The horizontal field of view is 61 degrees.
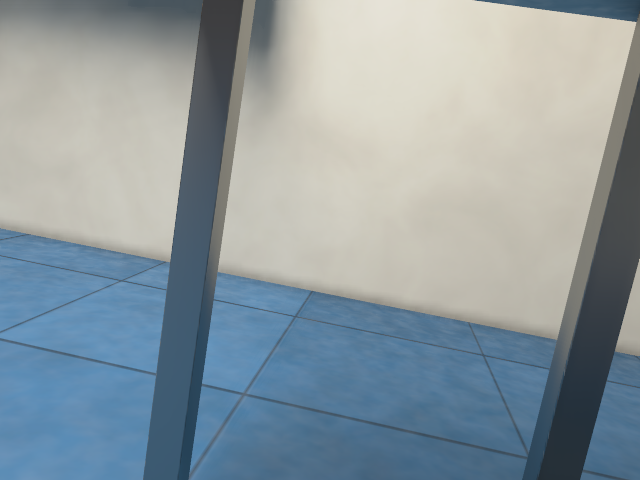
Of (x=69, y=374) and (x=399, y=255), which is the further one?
(x=399, y=255)

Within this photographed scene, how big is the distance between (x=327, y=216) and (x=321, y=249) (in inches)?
4.24

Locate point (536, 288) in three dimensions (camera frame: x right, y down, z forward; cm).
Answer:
(66.0, 14.8, 164.9)

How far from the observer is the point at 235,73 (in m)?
0.52

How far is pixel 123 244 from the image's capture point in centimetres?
181.8

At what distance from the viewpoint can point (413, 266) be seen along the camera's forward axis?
1692 mm

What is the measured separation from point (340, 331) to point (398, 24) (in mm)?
915

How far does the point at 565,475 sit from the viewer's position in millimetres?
527

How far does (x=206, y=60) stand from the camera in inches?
20.46

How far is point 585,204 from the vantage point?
1.60 metres

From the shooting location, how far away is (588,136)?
156.9 cm

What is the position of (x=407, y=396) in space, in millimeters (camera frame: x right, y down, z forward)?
(173, 310, 1071)

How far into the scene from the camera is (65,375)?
3.026ft

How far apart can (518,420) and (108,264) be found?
1226 mm

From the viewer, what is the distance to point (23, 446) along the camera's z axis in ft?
2.34

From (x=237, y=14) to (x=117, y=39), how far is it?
1.41 meters

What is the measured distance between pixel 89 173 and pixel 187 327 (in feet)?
4.67

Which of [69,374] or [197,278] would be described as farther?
[69,374]

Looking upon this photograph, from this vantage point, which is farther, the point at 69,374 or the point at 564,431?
the point at 69,374

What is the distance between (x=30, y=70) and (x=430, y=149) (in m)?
1.32

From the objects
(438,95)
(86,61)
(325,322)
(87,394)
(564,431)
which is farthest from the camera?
(86,61)

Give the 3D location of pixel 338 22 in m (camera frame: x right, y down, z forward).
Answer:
(0.055, -0.652, 1.622)

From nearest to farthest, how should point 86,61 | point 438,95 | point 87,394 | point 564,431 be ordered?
point 564,431, point 87,394, point 438,95, point 86,61
